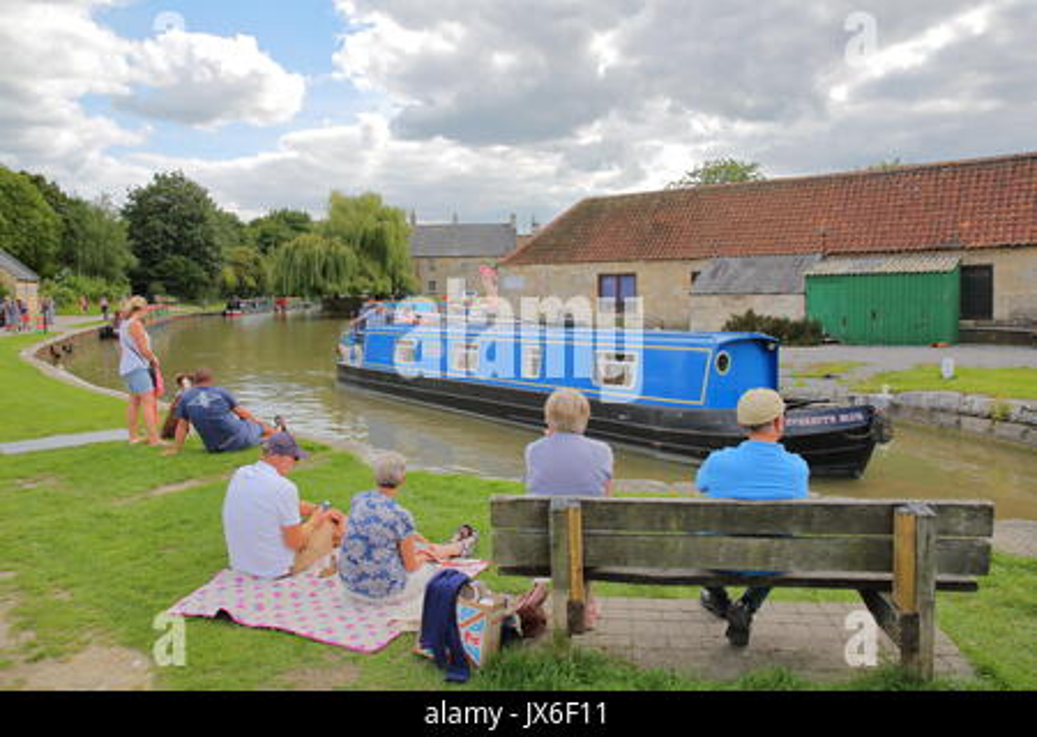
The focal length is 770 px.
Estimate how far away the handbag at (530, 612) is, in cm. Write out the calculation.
Endpoints: (536, 580), (533, 638)
Actual size: about 28.6 cm
Size in the image = sqrt((536 - 533)^2 + (638 - 580)^2) = 58 px
Distance from the camera = focal length * actual size / size in the image = 770 * 28.6 / 58 = 379.7 cm
